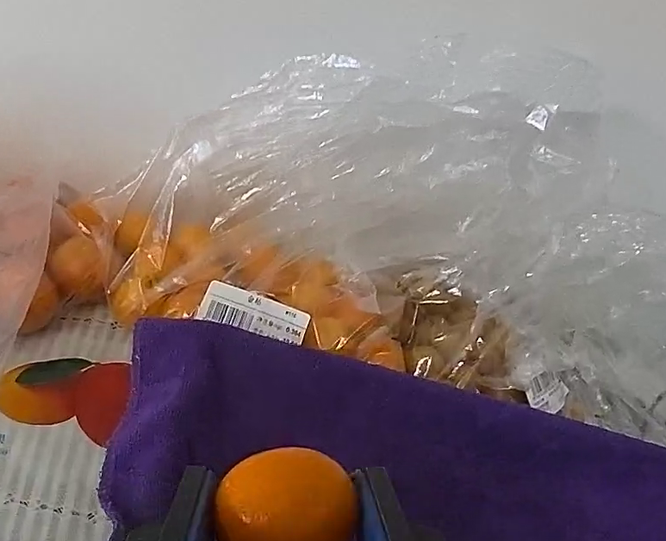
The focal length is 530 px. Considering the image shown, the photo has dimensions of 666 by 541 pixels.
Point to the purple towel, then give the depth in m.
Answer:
(509, 525), 0.237 m

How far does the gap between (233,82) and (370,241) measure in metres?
0.126

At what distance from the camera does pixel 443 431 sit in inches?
10.02

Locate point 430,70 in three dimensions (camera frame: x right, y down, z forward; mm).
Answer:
(47, -97, 239)

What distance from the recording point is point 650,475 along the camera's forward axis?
0.267 metres

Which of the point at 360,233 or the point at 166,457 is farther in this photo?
the point at 360,233

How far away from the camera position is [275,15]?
285 mm

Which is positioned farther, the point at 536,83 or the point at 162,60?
the point at 162,60

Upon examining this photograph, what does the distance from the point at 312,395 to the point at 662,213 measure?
335 millimetres

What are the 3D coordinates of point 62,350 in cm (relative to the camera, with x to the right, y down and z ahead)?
(-14.3, 3.9, 25.4)

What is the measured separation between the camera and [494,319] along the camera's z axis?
0.303 m

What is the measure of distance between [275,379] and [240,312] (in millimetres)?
44

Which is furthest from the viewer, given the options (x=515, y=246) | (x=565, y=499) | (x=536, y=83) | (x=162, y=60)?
(x=515, y=246)

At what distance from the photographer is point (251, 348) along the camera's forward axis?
240 millimetres

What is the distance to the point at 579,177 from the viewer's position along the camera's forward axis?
12.72 inches

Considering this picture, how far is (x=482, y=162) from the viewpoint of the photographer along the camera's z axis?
307 mm

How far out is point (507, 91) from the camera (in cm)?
21.9

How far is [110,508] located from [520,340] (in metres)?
0.234
